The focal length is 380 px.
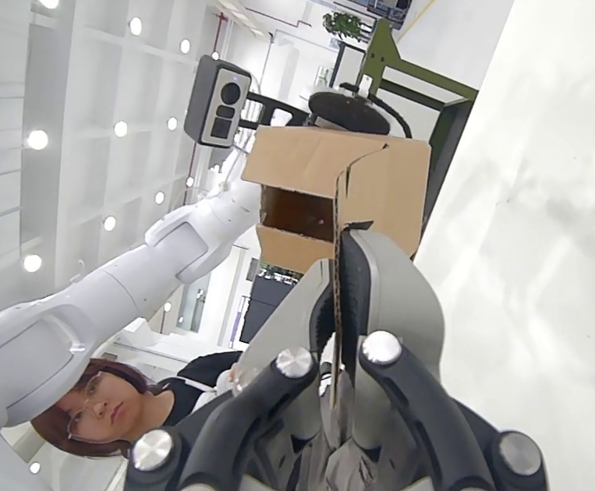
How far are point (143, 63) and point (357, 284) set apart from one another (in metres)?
6.01

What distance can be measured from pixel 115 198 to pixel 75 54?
1851 mm

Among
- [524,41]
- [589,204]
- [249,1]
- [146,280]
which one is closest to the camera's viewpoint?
[589,204]

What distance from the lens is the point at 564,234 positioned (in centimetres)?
28.6

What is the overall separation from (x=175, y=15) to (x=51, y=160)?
8.968 feet

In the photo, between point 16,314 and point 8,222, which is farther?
point 8,222

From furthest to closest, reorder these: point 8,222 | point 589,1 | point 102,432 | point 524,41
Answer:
point 8,222, point 102,432, point 524,41, point 589,1

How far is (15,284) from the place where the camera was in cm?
449.9

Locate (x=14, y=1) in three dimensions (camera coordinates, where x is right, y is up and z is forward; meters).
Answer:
(-2.690, 2.309, 3.683)

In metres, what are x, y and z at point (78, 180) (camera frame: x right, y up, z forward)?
(-2.653, 0.772, 4.775)

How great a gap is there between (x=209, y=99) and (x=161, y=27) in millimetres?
6022

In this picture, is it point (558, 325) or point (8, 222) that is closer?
point (558, 325)

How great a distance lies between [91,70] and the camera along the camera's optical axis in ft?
14.81

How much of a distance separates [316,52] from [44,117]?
3.83 meters

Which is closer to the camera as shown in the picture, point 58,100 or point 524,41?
point 524,41

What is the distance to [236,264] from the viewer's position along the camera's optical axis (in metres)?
5.83

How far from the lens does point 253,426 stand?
0.07 m

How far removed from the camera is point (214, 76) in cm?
29.3

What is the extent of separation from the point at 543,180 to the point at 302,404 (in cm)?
35.7

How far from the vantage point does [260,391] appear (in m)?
0.08

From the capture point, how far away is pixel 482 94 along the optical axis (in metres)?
0.53

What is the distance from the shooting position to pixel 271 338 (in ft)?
0.31

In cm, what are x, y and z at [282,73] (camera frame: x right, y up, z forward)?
(-30.5, 279.0, 620.0)
